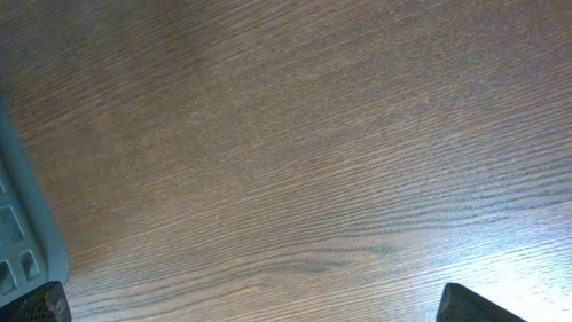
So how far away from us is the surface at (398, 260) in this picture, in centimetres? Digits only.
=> 27.0
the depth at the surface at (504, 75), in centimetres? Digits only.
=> 25.1
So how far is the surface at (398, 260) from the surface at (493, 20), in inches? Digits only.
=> 6.7
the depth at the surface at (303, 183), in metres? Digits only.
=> 0.274
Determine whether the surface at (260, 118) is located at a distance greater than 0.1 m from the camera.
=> Yes
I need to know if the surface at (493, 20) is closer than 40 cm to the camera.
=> Yes
